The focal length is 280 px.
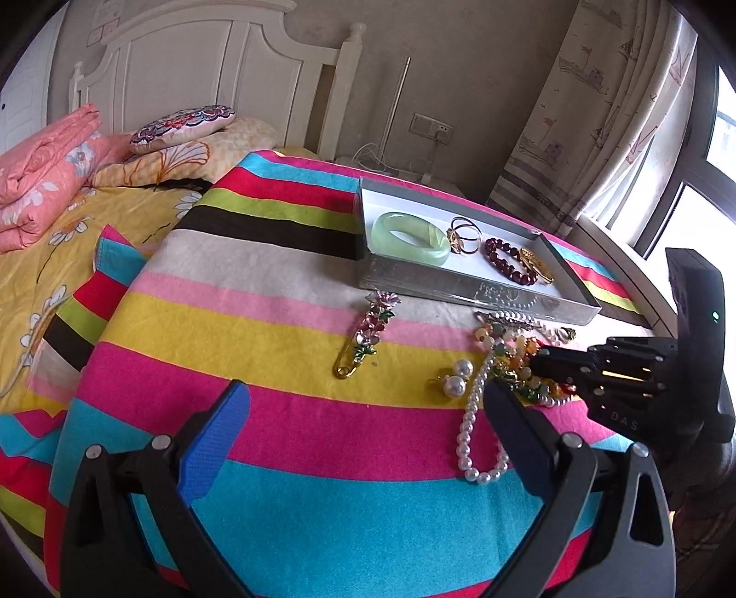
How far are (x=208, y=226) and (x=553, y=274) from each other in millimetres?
426

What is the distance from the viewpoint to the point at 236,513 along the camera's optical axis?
0.089 metres

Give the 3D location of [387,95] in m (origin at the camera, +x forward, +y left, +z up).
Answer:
(0.868, -0.079, 0.791)

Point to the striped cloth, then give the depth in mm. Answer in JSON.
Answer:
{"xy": [276, 437], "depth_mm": 122}

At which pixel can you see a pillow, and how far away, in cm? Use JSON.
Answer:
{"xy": [184, 126], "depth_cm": 56.8}

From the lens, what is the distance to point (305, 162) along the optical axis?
40.9 centimetres

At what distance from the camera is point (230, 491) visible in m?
0.096

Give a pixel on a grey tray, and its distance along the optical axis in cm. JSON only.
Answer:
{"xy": [414, 275], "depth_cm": 20.9}

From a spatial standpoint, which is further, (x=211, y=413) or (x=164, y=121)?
(x=164, y=121)

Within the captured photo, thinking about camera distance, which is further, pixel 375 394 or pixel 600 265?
pixel 600 265

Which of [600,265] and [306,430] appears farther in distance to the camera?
[600,265]

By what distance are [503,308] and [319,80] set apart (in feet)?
3.406

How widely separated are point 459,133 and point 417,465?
1.196 m

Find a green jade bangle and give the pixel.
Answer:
(411, 232)

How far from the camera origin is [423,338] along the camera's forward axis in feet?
0.638

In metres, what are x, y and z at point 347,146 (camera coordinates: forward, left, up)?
(1.005, 0.075, 0.621)

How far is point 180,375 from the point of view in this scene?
12.8 cm

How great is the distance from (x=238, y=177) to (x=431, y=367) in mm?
311

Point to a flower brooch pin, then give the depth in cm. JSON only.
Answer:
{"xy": [366, 334], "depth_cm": 17.8}

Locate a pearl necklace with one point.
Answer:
(464, 438)

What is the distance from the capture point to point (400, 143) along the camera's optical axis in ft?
3.281

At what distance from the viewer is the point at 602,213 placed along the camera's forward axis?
0.646 m

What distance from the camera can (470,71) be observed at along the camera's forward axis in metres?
0.774
